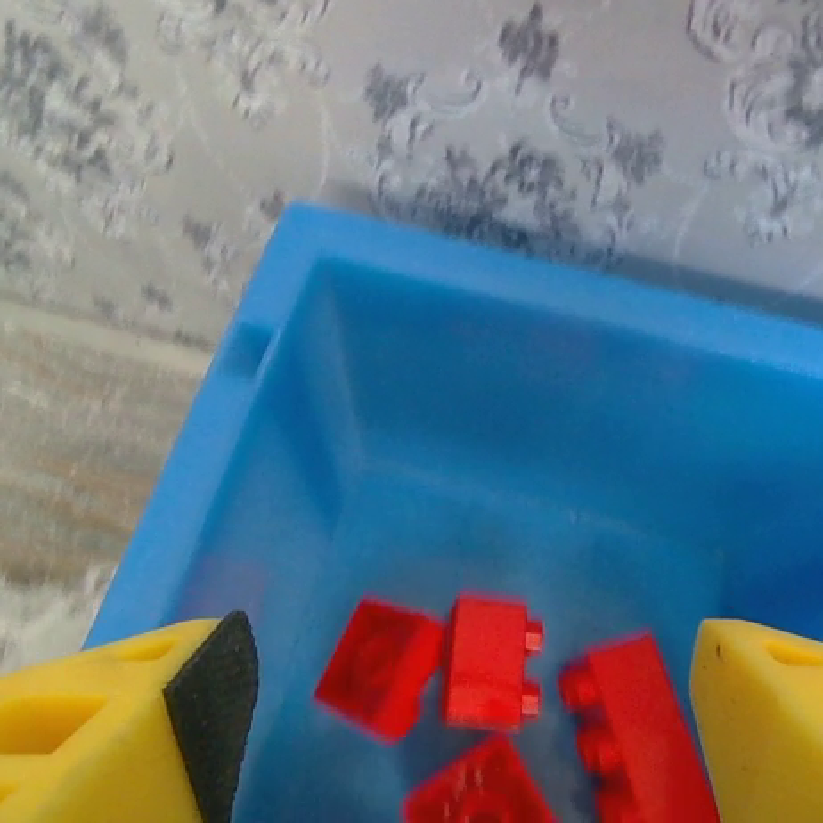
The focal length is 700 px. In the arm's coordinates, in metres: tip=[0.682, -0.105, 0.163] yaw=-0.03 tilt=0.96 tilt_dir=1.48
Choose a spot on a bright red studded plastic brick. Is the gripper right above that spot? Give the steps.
Bright red studded plastic brick: pixel (494, 635)
Spot straight below the gripper: (428, 729)
Error right in the image: about 0.015 m
Error up in the image: about 0.022 m
Image right, in the arm's axes = (cos(yaw), sin(yaw)) = (cos(-0.03), sin(-0.03)) = (1.000, -0.030)
Image up, in the arm's axes = (-sin(yaw), cos(yaw)) = (0.030, 1.000)
Move = error right * image right + error up * image up = 0.015 * (1.000, -0.030) + 0.022 * (0.030, 1.000) = (0.016, 0.022) m
New position = tip + move = (0.682, -0.105) + (0.016, 0.022) = (0.698, -0.083) m
Length of the move = sqrt(0.016^2 + 0.022^2) = 0.027 m
Lined up (within 0.02 m)? 0.027 >= 0.02, so no
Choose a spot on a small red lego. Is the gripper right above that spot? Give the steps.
Small red lego: pixel (387, 654)
Spot straight below the gripper: (428, 729)
Error right in the image: about -0.014 m
Error up in the image: about 0.018 m
Image right, in the arm's axes = (cos(yaw), sin(yaw)) = (cos(-0.03), sin(-0.03)) = (1.000, -0.030)
Image up, in the arm's axes = (-sin(yaw), cos(yaw)) = (0.030, 1.000)
Move = error right * image right + error up * image up = -0.014 * (1.000, -0.030) + 0.018 * (0.030, 1.000) = (-0.013, 0.018) m
New position = tip + move = (0.682, -0.105) + (-0.013, 0.018) = (0.669, -0.087) m
Length of the move = sqrt((-0.013)^2 + 0.018^2) = 0.022 m
Lined up (within 0.02 m)? 0.022 >= 0.02, so no
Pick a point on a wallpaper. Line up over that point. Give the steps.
Wallpaper: pixel (779, 138)
Spot straight below the gripper: (428, 729)
Error right in the image: about 0.057 m
Error up in the image: about 0.092 m
Image right, in the arm's axes = (cos(yaw), sin(yaw)) = (cos(-0.03), sin(-0.03)) = (1.000, -0.030)
Image up, in the arm's axes = (-sin(yaw), cos(yaw)) = (0.030, 1.000)
Move = error right * image right + error up * image up = 0.057 * (1.000, -0.030) + 0.092 * (0.030, 1.000) = (0.060, 0.090) m
New position = tip + move = (0.682, -0.105) + (0.060, 0.090) = (0.742, -0.015) m
Length of the move = sqrt(0.060^2 + 0.090^2) = 0.108 m
Lined up before the move (within 0.02 m)? 0.108 >= 0.02, so no
